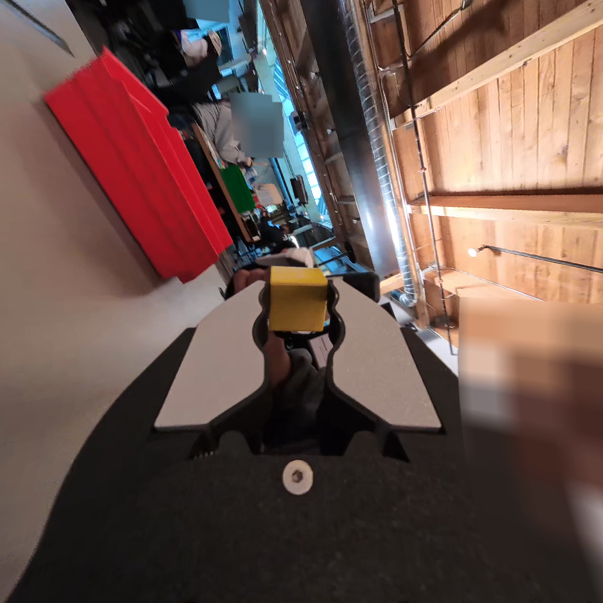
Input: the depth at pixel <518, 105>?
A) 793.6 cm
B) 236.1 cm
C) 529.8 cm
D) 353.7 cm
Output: B) 236.1 cm
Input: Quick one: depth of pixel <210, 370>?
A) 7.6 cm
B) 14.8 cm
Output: A) 7.6 cm
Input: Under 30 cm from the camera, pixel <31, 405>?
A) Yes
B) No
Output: A) Yes
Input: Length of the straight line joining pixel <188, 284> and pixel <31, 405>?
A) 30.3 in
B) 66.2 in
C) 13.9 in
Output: C) 13.9 in
